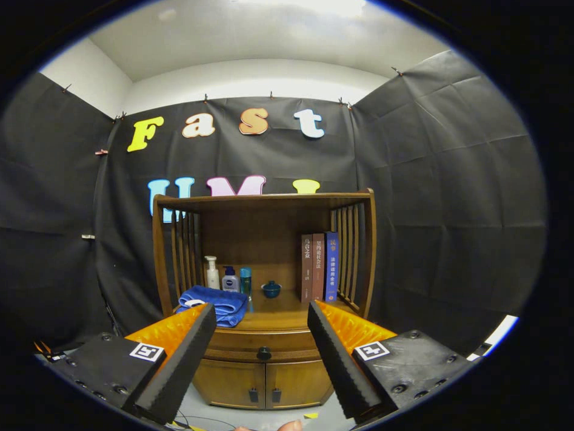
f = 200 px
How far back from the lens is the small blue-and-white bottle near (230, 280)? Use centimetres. 65.2cm.
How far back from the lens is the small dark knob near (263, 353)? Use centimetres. 39.3cm.
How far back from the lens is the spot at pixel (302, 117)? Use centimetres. 137.9cm.
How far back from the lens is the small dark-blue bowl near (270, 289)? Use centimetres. 65.9cm.
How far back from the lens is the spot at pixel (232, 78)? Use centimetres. 142.1cm.
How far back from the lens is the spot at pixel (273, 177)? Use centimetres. 124.6cm.
